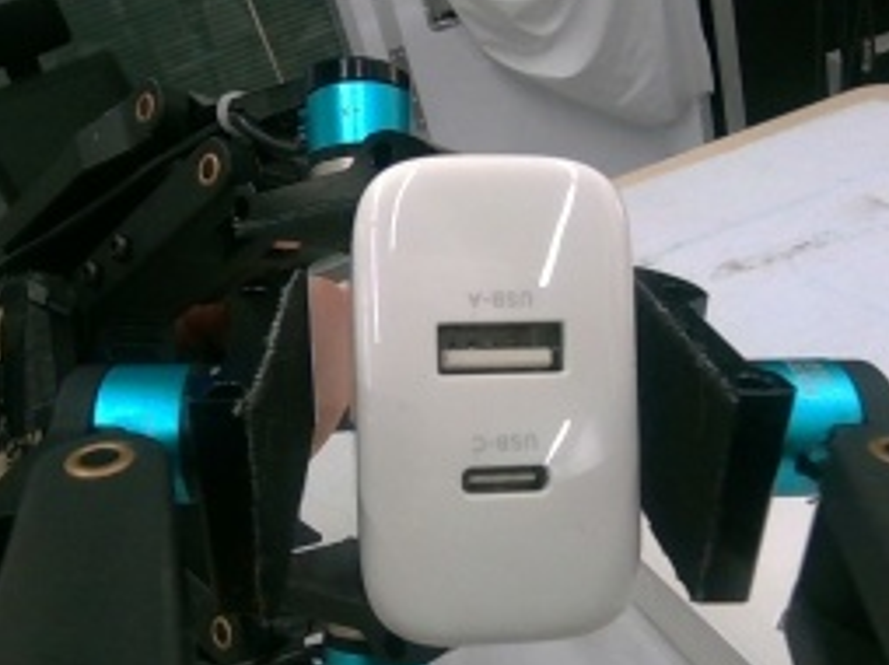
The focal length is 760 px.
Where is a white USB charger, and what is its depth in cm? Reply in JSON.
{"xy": [491, 386], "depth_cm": 9.4}
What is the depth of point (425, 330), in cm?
9.3
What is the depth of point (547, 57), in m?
1.73
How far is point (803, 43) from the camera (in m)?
1.68
